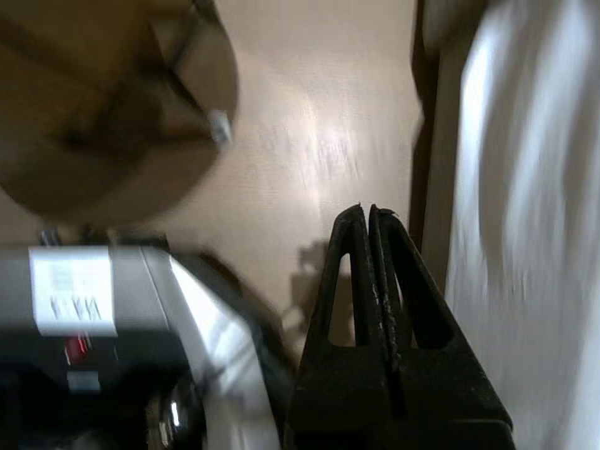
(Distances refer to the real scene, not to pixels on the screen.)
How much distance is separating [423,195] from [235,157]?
0.333m

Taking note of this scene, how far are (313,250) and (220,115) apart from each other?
290 mm

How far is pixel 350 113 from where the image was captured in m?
0.695

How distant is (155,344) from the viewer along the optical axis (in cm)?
54.4

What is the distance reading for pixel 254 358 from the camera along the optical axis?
0.551 m

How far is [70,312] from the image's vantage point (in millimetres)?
556

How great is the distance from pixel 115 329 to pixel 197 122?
0.362 m

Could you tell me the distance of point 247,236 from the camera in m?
0.706

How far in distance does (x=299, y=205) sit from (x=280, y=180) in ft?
0.177

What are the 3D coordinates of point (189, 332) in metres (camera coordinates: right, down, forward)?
(-0.146, 0.143, 0.540)

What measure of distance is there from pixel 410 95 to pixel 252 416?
0.569 m

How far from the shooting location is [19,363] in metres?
0.567

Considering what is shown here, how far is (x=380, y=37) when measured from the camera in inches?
27.56

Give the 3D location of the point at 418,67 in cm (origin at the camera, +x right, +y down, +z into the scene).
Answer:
(21.0, -27.9, 70.0)

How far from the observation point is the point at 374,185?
688 millimetres

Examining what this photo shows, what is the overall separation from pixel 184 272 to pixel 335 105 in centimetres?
38.0

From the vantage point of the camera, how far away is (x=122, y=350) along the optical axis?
1.793 ft

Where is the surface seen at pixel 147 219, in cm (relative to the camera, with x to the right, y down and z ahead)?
(-26.6, -0.9, 71.9)
